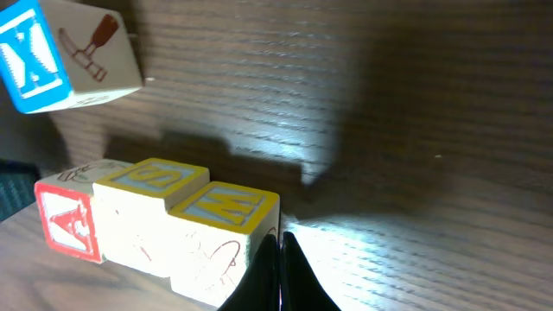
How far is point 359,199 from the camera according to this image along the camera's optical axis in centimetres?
9.5

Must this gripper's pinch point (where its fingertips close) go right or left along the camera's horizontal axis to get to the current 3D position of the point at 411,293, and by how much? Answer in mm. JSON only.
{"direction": "right", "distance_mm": 49}

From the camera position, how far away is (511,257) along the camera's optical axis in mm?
85

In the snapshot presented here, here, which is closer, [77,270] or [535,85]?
[535,85]

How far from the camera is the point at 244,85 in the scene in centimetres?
9.7

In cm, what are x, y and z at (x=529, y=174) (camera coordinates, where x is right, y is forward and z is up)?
(7.1, 7.7, -0.5)

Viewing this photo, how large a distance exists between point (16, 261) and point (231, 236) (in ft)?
0.64

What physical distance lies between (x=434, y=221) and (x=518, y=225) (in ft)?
0.07

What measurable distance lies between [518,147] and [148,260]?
0.12 meters

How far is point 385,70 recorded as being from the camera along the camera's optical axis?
8.2cm

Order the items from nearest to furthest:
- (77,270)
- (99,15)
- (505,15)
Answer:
(505,15)
(99,15)
(77,270)

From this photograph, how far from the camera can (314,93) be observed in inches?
3.55

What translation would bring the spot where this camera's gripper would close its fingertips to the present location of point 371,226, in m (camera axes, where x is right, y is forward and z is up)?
(0.034, 0.002, 0.010)

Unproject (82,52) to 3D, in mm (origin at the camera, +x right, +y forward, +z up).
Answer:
(-61, 89, 33)

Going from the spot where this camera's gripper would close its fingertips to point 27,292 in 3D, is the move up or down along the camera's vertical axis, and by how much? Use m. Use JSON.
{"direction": "down", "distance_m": 0.060}

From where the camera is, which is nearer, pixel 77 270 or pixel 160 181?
pixel 160 181

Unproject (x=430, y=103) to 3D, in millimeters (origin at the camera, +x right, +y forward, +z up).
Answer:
(45, 80, 15)

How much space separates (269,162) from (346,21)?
5.2cm

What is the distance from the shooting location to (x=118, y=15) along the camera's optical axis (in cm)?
10.3

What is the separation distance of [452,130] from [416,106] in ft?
0.04

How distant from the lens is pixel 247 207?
94mm

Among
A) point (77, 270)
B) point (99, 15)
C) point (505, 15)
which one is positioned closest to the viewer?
point (505, 15)

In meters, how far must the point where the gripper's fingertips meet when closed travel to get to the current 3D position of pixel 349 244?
0.03

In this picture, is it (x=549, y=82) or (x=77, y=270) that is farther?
(x=77, y=270)

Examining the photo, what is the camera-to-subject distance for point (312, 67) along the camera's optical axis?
8.8 cm

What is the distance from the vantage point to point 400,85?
8.2 centimetres

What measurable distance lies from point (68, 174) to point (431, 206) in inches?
5.26
